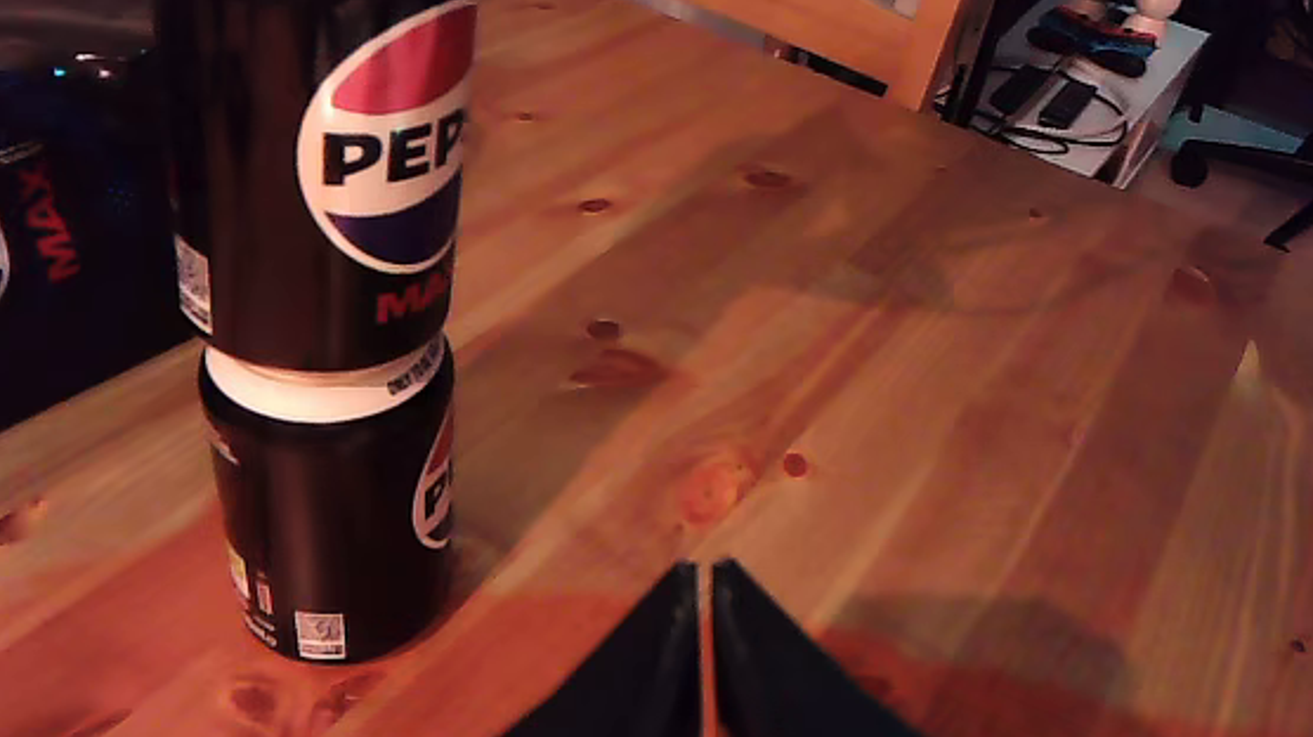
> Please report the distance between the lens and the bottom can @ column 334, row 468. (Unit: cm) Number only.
27.0
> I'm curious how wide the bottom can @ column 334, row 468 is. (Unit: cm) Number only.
5.9
